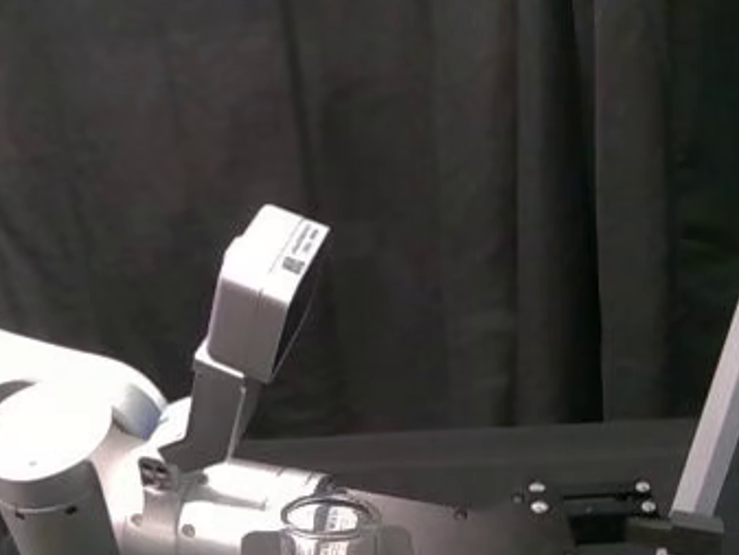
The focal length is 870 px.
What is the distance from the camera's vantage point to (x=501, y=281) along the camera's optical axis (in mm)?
1105

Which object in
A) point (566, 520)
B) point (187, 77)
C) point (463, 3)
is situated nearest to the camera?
point (566, 520)

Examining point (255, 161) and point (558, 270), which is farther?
point (255, 161)

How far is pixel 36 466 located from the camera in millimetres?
339

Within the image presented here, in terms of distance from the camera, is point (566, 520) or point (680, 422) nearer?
point (566, 520)

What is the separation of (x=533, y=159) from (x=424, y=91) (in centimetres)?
23.4

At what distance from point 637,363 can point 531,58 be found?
13.28 inches

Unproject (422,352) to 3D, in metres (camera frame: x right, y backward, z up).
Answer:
(0.070, -1.213, -0.103)

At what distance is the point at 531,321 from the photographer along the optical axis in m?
0.995

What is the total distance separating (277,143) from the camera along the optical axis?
3.858 feet

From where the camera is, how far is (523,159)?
0.962 m

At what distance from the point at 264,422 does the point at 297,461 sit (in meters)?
0.614

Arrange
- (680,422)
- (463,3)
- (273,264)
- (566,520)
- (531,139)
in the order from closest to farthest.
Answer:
(273,264), (566,520), (680,422), (531,139), (463,3)

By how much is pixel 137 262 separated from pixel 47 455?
0.947 metres

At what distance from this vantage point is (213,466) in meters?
0.353

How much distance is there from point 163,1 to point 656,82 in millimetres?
672

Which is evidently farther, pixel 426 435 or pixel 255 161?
pixel 255 161

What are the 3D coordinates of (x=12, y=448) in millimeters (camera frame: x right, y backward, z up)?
(-148, -346, -71)

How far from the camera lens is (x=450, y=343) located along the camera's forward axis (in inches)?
46.23

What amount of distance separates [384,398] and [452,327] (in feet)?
0.515

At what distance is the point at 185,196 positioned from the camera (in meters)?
1.219

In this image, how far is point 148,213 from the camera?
123.6 cm

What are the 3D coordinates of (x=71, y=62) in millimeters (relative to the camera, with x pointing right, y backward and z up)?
(-428, -1194, 309)
